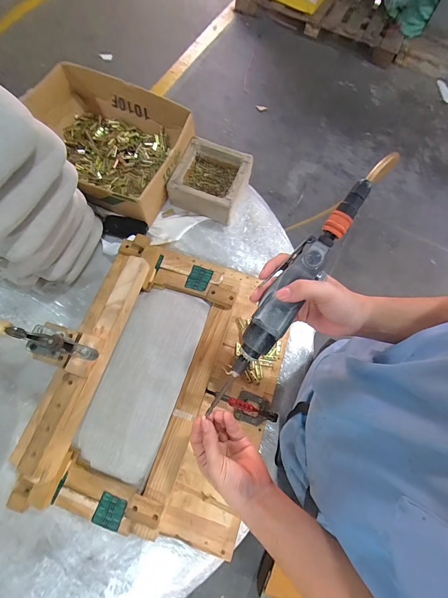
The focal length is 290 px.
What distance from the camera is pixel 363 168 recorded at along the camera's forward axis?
5.947ft

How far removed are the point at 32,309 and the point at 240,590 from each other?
1351 mm

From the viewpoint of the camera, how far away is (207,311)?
2.051 ft

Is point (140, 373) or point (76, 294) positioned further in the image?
point (76, 294)

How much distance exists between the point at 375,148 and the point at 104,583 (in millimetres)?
2314

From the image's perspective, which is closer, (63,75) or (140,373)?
(140,373)

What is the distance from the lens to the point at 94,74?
80.4cm

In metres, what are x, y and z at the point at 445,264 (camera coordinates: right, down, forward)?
(1.191, -0.186, 1.557)

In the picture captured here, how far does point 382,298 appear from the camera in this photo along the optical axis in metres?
0.376

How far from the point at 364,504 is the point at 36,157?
0.576m

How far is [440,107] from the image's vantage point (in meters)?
1.862

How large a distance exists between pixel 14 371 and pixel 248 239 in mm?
611

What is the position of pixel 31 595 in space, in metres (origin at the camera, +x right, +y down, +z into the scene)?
(-0.336, 0.517, 0.506)

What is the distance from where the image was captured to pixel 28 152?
396mm

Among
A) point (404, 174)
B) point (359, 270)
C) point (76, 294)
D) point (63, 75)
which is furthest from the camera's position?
point (404, 174)

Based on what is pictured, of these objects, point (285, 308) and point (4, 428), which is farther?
point (4, 428)

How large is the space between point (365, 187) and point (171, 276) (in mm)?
422

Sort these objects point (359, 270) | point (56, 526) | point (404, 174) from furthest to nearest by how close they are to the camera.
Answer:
point (404, 174)
point (359, 270)
point (56, 526)

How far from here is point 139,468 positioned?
1.680 ft

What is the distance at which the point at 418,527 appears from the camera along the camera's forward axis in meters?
0.202

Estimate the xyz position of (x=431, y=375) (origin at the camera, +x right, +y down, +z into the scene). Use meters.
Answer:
(0.171, 0.062, 0.238)

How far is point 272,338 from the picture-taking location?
37.4 centimetres

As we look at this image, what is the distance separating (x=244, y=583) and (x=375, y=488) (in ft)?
4.409
